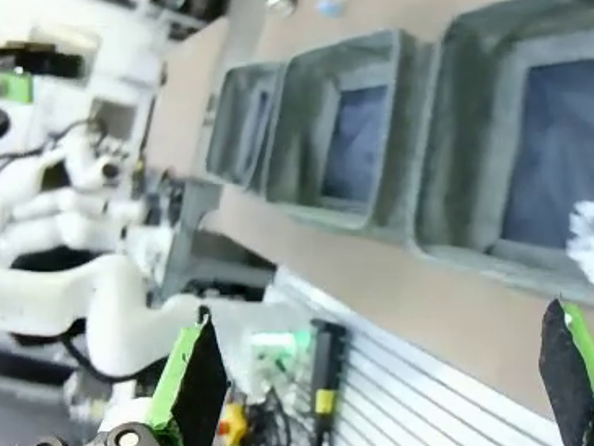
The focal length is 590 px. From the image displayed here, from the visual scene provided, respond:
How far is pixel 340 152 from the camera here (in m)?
0.811

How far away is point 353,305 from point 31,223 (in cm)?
172.8

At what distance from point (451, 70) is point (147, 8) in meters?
5.691

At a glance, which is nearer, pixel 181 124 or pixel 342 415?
pixel 342 415

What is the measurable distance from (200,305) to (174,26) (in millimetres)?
6164

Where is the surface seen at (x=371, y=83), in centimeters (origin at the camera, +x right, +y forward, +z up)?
(9.8, 76.6, 18.3)

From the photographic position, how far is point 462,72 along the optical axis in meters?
0.515

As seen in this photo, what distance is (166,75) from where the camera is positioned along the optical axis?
281.8cm

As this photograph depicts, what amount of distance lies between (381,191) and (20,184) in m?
1.863

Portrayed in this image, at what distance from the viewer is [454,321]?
1.828 ft

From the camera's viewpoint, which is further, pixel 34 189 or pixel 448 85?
pixel 34 189

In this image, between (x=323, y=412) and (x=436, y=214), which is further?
(x=323, y=412)

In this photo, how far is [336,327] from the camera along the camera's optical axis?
39.86 inches

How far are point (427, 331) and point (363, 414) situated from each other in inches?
14.82

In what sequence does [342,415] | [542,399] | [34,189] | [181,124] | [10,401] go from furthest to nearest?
[10,401] > [181,124] > [34,189] > [342,415] > [542,399]

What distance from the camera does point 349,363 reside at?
0.978m

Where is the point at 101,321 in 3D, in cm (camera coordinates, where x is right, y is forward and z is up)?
(-33.2, 96.8, -17.0)

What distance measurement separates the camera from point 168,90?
2701 mm

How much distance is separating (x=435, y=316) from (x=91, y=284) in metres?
0.623

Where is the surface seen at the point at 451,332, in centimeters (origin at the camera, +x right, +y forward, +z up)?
(14.8, 55.8, -10.8)

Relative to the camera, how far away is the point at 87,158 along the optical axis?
6.901 feet

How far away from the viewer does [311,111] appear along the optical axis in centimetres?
85.6

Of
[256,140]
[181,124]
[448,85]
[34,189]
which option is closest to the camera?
[448,85]
